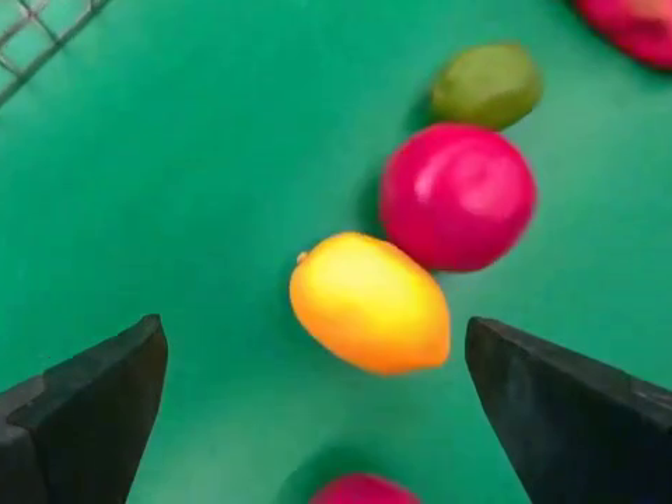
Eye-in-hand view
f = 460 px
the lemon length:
75 millimetres
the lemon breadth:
52 millimetres
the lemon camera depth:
181 millimetres
